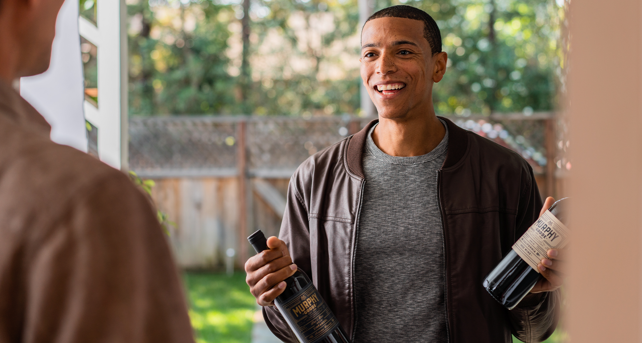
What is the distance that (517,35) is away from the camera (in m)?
8.18

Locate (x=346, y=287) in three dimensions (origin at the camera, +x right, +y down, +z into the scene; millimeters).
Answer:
(64, 289, 1222)

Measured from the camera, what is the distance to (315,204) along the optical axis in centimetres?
130

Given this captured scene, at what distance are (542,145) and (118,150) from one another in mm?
4659

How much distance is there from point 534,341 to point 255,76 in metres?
8.24

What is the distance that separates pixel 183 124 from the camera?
5.66 m

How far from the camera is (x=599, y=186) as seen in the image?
37 centimetres

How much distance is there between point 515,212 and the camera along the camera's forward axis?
3.97 feet

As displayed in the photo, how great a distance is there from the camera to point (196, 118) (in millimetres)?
5672

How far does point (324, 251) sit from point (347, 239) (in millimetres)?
85

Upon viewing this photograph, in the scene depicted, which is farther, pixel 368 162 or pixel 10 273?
pixel 368 162

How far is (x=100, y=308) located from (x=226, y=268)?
5123mm

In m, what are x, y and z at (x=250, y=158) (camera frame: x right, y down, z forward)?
(-0.78, -0.15, 5.43)

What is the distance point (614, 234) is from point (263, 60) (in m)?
9.01

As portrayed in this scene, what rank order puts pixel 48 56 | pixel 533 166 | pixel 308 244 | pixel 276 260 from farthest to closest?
pixel 533 166 > pixel 308 244 > pixel 276 260 > pixel 48 56

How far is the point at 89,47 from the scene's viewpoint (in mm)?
3539

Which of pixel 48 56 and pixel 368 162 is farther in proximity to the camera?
pixel 368 162

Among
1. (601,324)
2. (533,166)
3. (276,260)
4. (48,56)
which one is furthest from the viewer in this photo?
(533,166)

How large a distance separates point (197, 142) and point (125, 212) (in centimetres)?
534

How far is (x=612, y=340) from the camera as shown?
0.36 m

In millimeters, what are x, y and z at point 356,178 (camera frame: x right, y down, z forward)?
(93, 18, 1293)

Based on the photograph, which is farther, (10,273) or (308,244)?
(308,244)

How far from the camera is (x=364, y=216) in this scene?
126 cm
